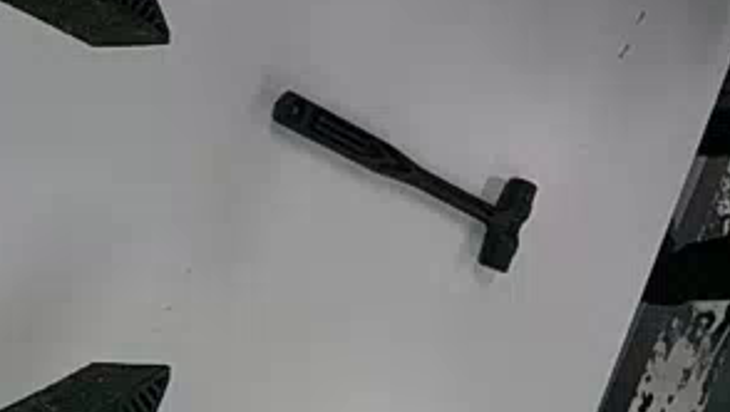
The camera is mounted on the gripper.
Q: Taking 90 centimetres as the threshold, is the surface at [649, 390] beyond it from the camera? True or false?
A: true
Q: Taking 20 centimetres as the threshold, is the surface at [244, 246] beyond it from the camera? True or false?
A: true
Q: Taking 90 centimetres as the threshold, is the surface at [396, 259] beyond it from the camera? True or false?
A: false
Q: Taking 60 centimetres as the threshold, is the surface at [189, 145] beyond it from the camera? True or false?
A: false
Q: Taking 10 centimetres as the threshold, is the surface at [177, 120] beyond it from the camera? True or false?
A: true
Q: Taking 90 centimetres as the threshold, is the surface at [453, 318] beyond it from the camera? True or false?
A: false
